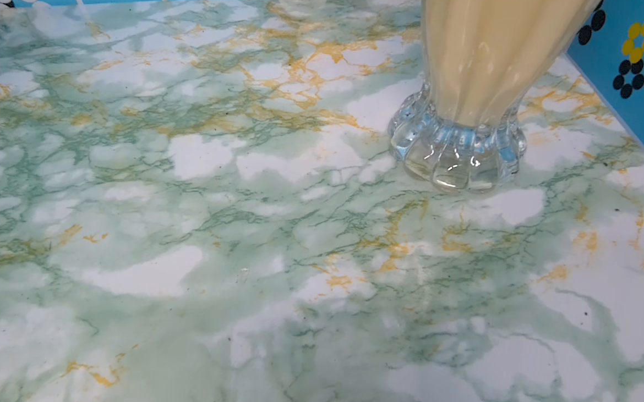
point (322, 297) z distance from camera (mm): 198
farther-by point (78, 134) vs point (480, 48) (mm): 76
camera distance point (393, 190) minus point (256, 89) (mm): -60
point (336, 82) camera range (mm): 316
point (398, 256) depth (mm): 215
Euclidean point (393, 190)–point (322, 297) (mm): 87
